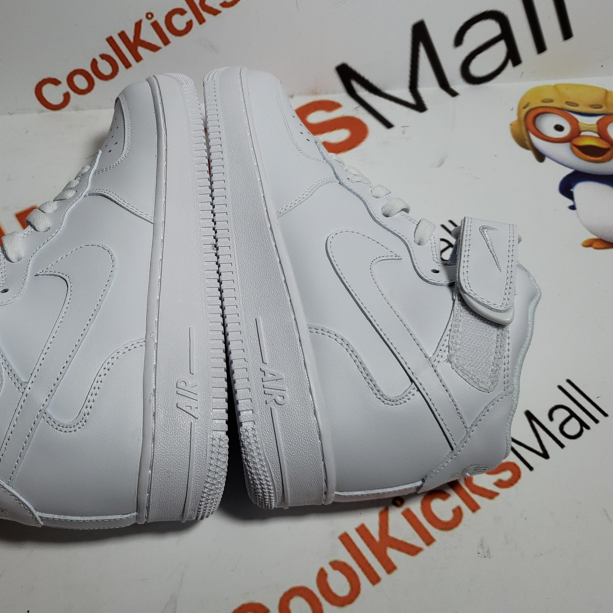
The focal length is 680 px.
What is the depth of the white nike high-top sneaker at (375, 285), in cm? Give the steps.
Edges: (266, 73), (365, 498)
Real size across the line of sight ≈ 26.1 cm
Size in the image = √((365 − 266)² + (498 − 73)²) = 436 px
Distance from the camera = focal length × real size ÷ size in the image = 680 × 26.1 ÷ 436 = 40.7 cm
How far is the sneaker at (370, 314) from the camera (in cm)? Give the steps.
Edges: (268, 72), (268, 508)
Real size across the line of sight ≈ 26.1 cm
Size in the image = 508 − 72 = 436 px
Distance from the camera = focal length × real size ÷ size in the image = 680 × 26.1 ÷ 436 = 40.7 cm
